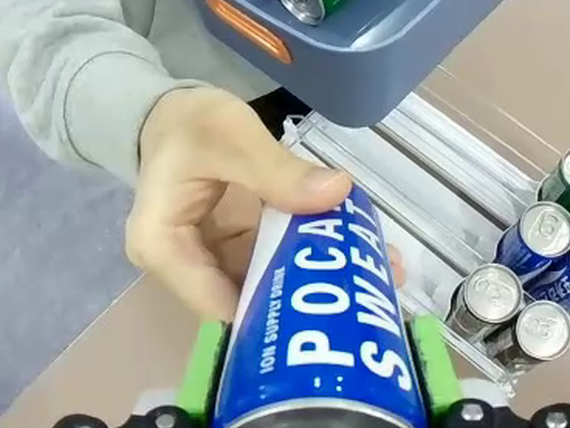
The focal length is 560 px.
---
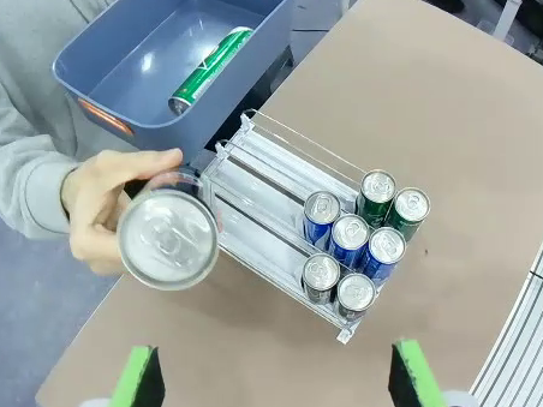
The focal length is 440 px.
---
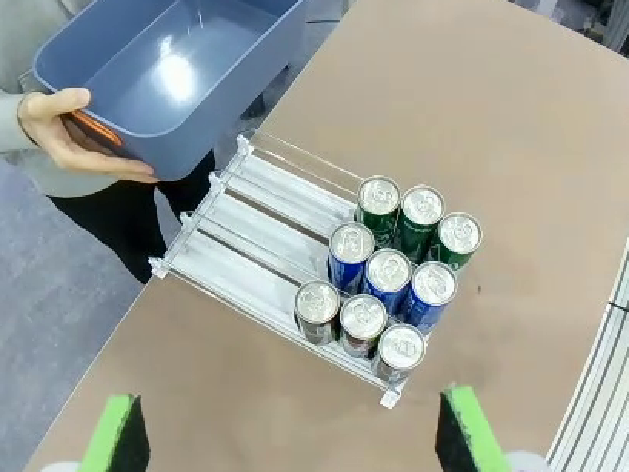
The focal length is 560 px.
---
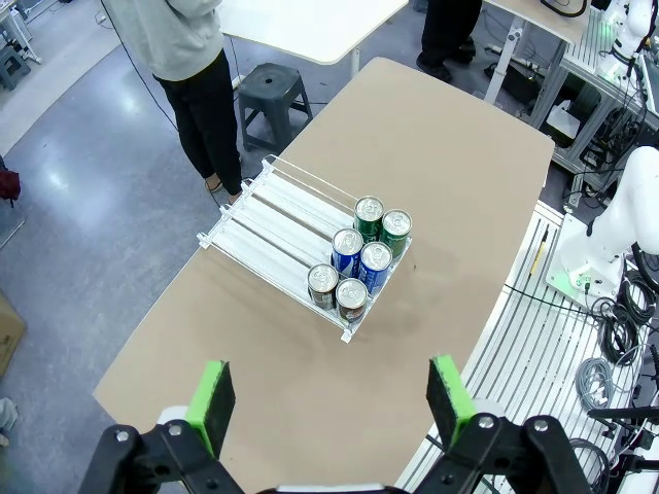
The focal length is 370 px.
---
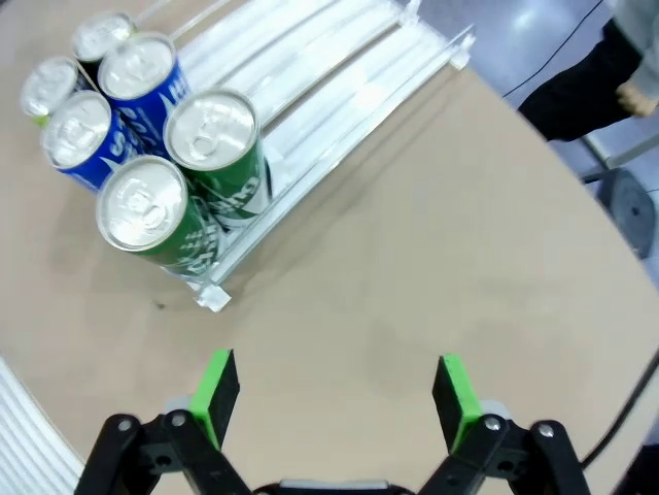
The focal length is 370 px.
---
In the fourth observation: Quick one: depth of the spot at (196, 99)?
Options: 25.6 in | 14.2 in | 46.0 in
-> 46.0 in
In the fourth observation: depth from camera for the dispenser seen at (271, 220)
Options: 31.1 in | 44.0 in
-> 31.1 in
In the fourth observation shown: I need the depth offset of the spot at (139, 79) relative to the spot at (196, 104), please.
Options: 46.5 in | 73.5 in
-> 46.5 in
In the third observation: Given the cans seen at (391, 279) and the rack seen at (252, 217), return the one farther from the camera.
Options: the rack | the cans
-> the rack
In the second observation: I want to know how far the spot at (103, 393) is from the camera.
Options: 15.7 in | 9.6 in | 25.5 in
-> 25.5 in
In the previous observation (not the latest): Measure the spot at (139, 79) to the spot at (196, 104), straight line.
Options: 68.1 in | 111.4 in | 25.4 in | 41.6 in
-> 68.1 in
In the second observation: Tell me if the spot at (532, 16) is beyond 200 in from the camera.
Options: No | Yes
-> No
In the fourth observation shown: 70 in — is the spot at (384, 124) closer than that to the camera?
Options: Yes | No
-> Yes
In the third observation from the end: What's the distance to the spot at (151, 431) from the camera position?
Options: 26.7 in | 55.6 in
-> 26.7 in
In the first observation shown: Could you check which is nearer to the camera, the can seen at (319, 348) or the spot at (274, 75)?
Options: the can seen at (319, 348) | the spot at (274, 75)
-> the can seen at (319, 348)
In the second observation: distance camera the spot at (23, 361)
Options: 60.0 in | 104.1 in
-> 60.0 in
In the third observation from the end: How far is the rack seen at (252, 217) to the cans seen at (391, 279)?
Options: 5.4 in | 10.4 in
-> 10.4 in
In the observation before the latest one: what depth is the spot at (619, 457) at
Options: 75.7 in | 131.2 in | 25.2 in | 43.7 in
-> 25.2 in
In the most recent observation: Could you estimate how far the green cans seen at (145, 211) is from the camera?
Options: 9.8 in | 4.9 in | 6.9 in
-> 6.9 in
